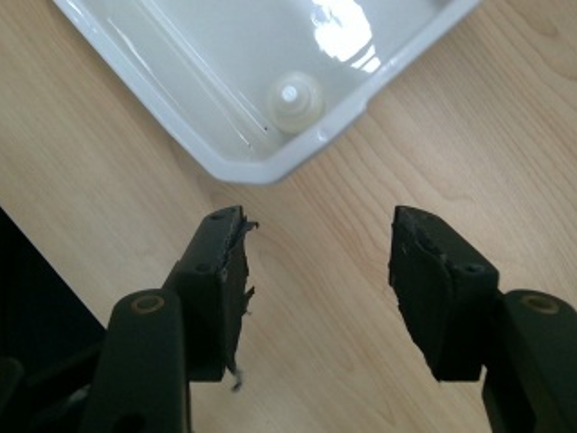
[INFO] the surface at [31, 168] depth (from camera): 27 centimeters
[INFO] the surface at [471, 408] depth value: 27 centimeters
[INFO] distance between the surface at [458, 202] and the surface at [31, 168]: 29 centimeters
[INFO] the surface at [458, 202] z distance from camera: 25 centimeters
